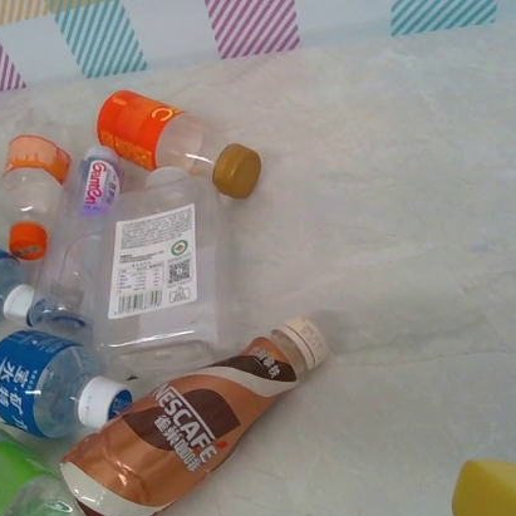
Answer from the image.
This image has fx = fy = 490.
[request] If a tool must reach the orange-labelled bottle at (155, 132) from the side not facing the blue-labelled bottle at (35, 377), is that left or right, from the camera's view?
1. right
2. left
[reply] 1
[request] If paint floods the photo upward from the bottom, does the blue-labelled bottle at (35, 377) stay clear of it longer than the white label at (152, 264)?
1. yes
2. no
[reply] 2
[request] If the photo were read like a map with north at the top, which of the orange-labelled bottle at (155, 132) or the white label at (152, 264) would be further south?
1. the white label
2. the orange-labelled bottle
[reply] 1
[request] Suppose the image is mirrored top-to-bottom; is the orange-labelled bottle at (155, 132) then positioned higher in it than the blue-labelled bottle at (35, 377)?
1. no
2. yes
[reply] 1
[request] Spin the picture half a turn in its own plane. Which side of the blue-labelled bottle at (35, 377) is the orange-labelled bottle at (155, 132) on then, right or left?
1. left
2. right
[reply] 1
